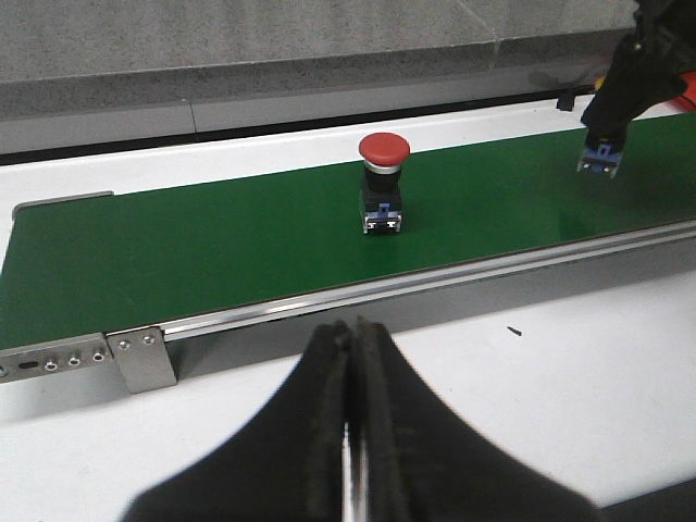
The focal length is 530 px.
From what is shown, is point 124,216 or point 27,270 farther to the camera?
point 124,216

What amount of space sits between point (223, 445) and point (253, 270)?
327 millimetres

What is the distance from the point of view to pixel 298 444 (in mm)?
71

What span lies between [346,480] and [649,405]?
0.324 m

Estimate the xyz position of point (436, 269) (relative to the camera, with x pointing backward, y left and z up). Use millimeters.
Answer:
(-402, -66, -24)

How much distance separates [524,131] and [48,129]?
21.94 inches

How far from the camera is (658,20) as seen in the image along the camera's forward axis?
0.332 m

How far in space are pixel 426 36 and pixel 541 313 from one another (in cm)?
36.5

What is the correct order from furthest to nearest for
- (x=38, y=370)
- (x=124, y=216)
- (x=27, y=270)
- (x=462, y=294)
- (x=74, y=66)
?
(x=74, y=66)
(x=462, y=294)
(x=124, y=216)
(x=27, y=270)
(x=38, y=370)

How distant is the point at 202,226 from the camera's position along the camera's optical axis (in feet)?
1.407

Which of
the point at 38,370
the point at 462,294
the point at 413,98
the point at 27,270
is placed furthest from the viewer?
the point at 413,98

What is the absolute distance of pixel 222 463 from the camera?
65 millimetres

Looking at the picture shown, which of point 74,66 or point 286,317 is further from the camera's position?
point 74,66

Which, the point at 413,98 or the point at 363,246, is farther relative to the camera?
the point at 413,98

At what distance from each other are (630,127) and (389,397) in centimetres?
55.7

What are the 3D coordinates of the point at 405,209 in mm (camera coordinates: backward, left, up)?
(-449, -47, 23)

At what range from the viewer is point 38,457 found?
35.8cm

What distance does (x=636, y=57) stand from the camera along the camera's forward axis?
353 mm

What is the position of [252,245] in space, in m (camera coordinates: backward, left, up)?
(-0.414, 0.075, -0.006)

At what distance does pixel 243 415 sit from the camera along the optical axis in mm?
384

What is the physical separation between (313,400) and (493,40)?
64.1 centimetres

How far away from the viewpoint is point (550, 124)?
27.17 inches

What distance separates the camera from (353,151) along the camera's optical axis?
2.080ft
